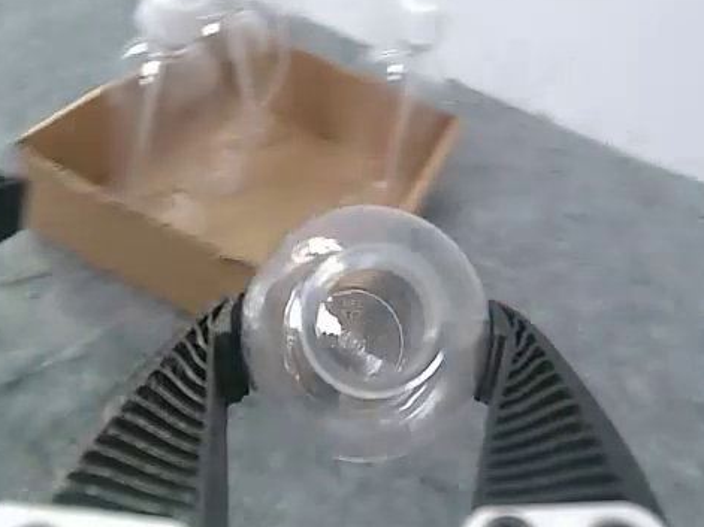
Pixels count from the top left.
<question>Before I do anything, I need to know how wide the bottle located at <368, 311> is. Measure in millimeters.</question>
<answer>43 millimeters.</answer>
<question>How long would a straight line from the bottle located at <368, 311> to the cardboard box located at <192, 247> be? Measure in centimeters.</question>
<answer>18.0 centimeters.</answer>
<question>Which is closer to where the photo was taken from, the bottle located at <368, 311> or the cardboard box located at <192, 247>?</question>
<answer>The bottle.</answer>
